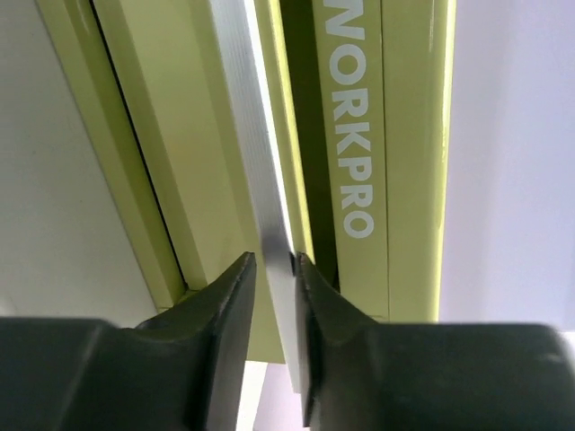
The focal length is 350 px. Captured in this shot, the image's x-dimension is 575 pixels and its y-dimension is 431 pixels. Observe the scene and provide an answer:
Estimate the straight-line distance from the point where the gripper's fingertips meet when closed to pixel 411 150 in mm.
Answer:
102

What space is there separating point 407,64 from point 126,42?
0.477 ft

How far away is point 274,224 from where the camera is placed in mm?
153

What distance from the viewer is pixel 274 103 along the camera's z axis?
0.448 ft

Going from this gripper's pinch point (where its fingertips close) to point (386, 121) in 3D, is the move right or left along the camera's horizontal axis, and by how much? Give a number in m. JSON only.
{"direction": "right", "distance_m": 0.059}

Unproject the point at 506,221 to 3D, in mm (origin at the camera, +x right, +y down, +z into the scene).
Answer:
(338, 1, 539)

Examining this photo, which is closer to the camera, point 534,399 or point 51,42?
point 534,399

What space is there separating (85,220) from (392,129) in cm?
18.3

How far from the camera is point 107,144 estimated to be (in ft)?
0.699

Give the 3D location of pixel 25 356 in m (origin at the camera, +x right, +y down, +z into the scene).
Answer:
(-0.024, 0.012, 0.032)

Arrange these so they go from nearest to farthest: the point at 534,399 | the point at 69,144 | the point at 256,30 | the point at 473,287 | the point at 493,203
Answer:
the point at 534,399 < the point at 256,30 < the point at 69,144 < the point at 493,203 < the point at 473,287

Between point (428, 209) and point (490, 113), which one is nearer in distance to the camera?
point (428, 209)

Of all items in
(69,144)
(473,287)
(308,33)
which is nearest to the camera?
(308,33)

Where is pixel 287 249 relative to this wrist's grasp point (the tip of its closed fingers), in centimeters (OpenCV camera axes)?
(0.6, -0.4, 0.8)

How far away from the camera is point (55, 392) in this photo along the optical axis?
3.1 centimetres

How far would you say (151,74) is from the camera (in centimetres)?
18.9

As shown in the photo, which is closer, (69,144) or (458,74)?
(69,144)

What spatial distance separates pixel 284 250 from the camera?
0.518ft

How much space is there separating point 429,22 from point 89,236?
0.216 m

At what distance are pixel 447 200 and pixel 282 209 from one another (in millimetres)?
465

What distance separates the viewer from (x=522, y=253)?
556mm

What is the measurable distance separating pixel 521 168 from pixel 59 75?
1.822 feet

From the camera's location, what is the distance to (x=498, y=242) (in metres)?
0.557

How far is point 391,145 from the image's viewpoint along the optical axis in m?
0.193

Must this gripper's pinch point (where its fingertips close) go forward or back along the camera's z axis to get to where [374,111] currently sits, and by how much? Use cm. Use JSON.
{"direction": "forward", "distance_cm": 3.6}

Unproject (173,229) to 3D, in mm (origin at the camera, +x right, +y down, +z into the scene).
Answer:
(-80, 6, 247)

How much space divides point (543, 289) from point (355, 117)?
0.572m
